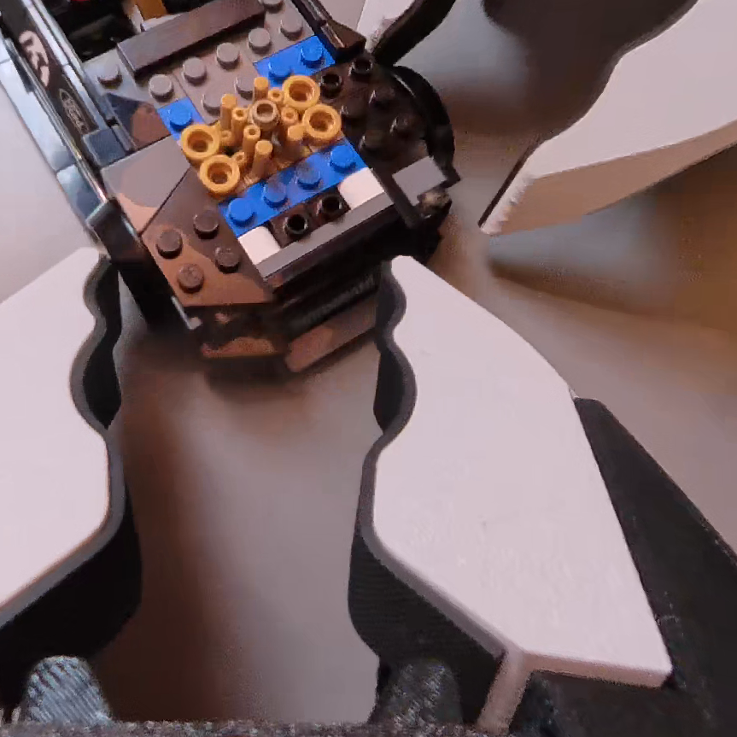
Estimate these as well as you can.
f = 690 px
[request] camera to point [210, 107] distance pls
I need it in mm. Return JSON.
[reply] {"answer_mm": 134}
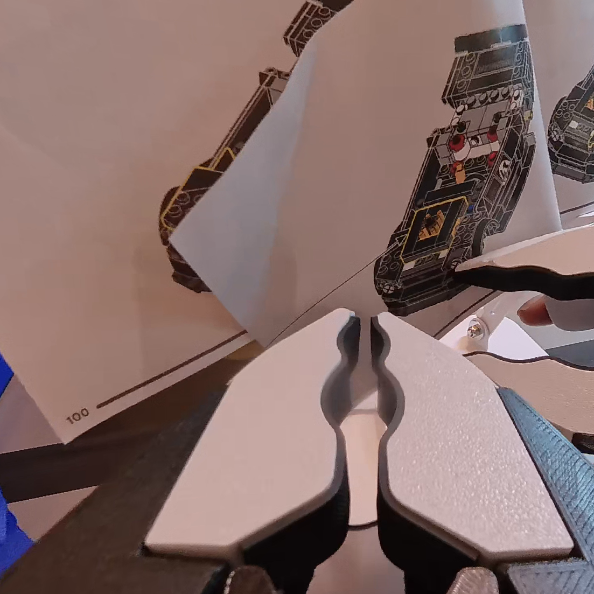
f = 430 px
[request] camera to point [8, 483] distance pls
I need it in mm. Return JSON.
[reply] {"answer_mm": 337}
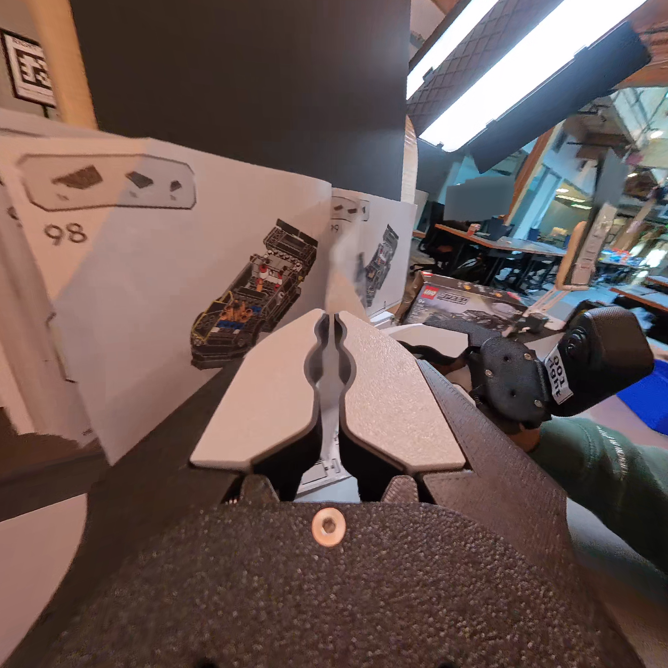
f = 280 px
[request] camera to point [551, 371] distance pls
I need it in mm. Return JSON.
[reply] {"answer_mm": 221}
